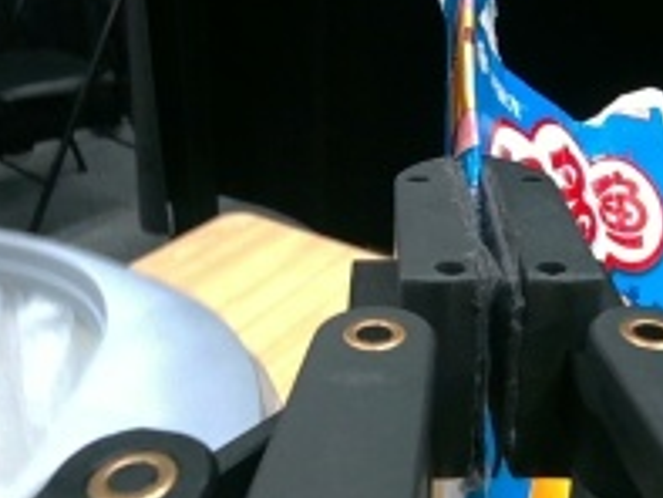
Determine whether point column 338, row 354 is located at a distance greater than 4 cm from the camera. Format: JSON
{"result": true}
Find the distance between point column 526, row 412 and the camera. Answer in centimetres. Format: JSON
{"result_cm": 8.5}
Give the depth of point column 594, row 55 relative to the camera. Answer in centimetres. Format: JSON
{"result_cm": 106.5}
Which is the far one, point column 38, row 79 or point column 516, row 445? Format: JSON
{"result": "point column 38, row 79"}
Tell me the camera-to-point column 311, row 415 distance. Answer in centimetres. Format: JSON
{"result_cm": 6.5}
